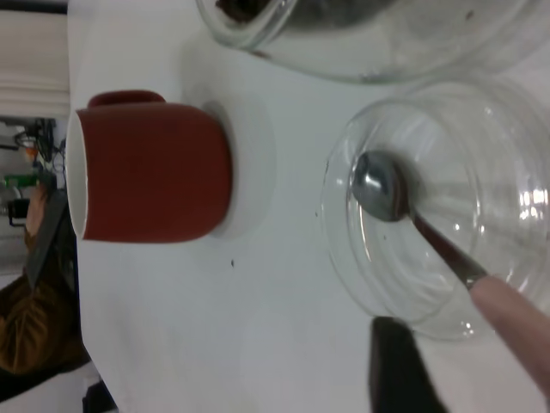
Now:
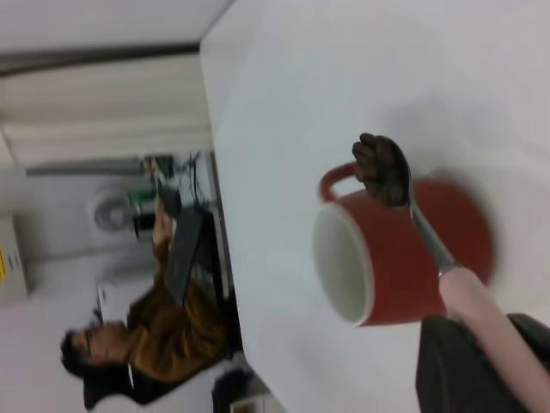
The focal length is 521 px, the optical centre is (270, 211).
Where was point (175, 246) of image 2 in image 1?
[40, 232]
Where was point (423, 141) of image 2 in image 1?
[197, 77]
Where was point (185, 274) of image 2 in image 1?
[42, 257]
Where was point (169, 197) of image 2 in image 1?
[47, 182]
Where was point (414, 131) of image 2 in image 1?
[193, 68]
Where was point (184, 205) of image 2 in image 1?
[58, 189]
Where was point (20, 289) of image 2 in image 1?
out of view
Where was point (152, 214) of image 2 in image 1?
[27, 199]
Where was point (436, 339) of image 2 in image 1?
on the gripper
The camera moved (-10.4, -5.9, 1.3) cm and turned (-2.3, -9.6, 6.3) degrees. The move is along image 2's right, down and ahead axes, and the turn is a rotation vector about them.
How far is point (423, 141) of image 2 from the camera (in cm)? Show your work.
Same point in image 1: (197, 77)
Lens distortion: small
Corrected for the turn = (197, 77) rotated by (2.3, 9.6, -6.3) degrees = (269, 60)
Parallax in x = 269 - 423 = -154 px
Pixels from centre = 269 - 270 = -1 px
Depth = (focal length × move right - pixels from centre × move ahead) / parallax = (521 × (-10.4) - (-1) × 1.3) / (-154) = (-5418.4 - (-1.3)) / (-154) = -5417.1 / (-154) = 35.2 cm
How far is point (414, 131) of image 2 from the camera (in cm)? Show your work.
Same point in image 1: (193, 68)
Lens distortion: small
Corrected for the turn = (193, 68) rotated by (2.3, 9.6, -6.3) degrees = (264, 52)
Parallax in x = 264 - 414 = -150 px
Pixels from centre = 264 - 270 = -6 px
Depth = (focal length × move right - pixels from centre × move ahead) / parallax = (521 × (-10.4) - (-6) × 1.3) / (-150) = (-5418.4 - (-7.8)) / (-150) = -5410.6 / (-150) = 36.1 cm
